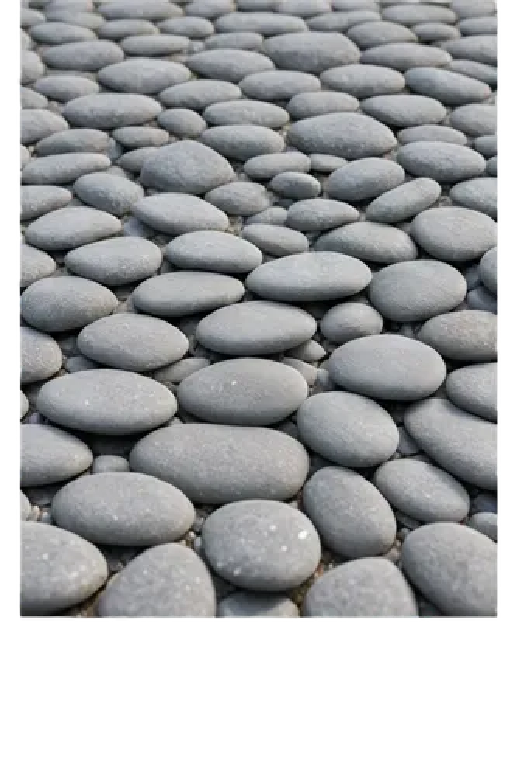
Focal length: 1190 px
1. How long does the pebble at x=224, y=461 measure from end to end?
9.8 cm
